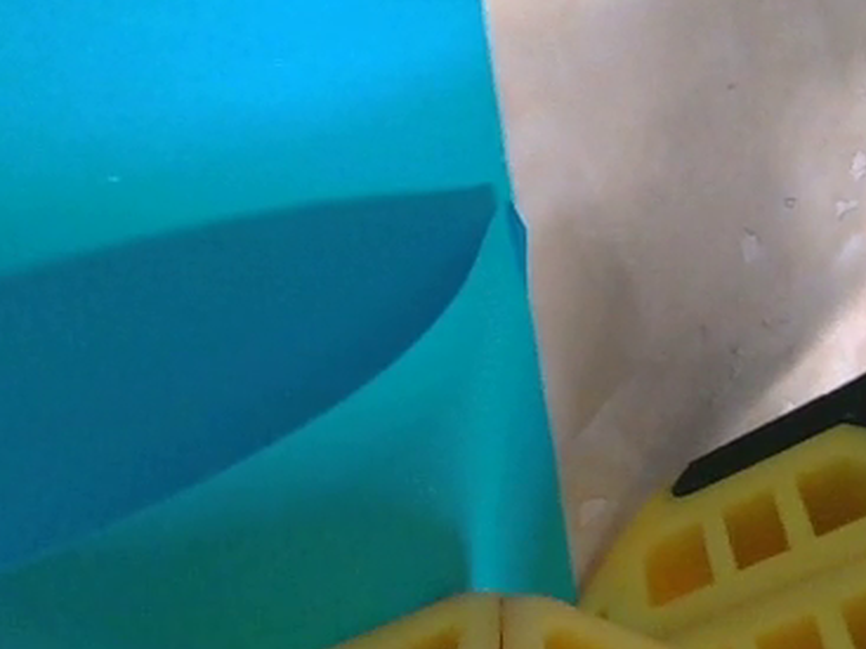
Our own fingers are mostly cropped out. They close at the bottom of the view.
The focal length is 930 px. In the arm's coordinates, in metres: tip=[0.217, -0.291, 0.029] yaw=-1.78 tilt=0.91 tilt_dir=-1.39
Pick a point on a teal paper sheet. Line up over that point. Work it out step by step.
Teal paper sheet: pixel (149, 388)
Where the gripper would land: (387, 591)
Offset right in the picture ~ -0.032 m
Offset up in the picture ~ 0.031 m
Picture right, in the arm's axes = (cos(yaw), sin(yaw)) = (cos(-1.78), sin(-1.78)) = (-0.208, -0.978)
Picture up, in the arm's axes = (-sin(yaw), cos(yaw)) = (0.978, -0.208)
Move = offset right * picture right + offset up * picture up = -0.032 * (-0.208, -0.978) + 0.031 * (0.978, -0.208) = (0.037, 0.025) m
New position = tip + move = (0.217, -0.291) + (0.037, 0.025) = (0.254, -0.266) m
Length of the move = sqrt(0.037**2 + 0.025**2) = 0.045 m
Already lined up (within 0.02 m)? 0.045 >= 0.02, so no
